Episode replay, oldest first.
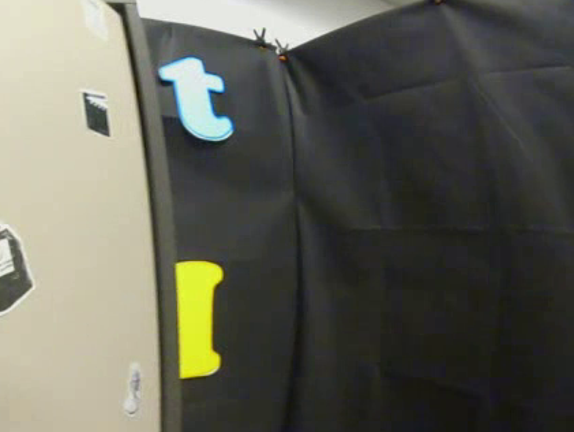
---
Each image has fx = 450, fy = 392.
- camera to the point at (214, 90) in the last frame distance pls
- It's about 1161 millimetres away.
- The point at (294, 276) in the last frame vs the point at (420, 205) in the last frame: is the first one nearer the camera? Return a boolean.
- false
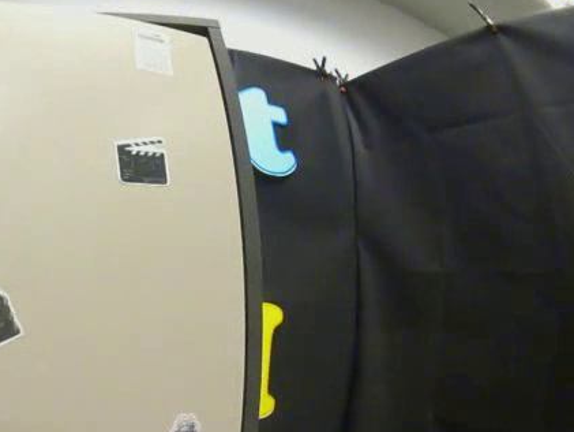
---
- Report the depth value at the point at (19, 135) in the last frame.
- Close to 274 millimetres.
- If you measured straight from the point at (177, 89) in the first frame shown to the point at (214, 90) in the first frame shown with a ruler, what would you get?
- It comes to 114 millimetres.
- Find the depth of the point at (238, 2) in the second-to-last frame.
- It's roughly 1349 millimetres from the lens.
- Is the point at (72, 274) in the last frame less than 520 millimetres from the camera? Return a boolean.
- true
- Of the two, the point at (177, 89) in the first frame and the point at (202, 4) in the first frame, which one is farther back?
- the point at (202, 4) in the first frame
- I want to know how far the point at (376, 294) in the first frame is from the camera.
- Roughly 1110 millimetres from the viewpoint.
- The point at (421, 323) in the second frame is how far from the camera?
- About 1082 millimetres from the camera.
